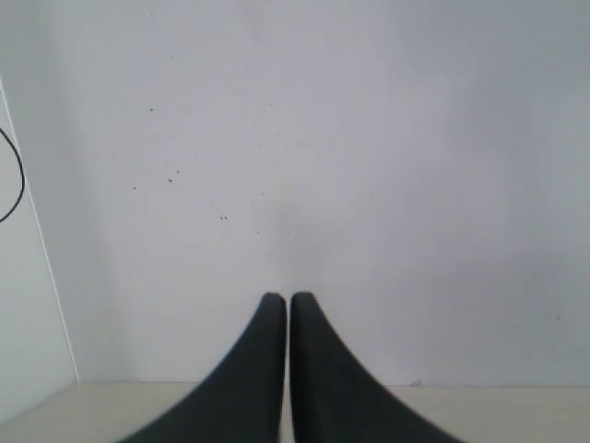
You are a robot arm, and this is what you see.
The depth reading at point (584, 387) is 61.5 cm.
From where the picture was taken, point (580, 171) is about 55.8 cm away.
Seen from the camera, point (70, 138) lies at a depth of 85.1 cm.
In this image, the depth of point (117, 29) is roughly 75.1 cm.
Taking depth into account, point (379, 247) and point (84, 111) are 57.2 cm apart.
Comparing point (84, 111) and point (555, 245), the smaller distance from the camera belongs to point (555, 245).
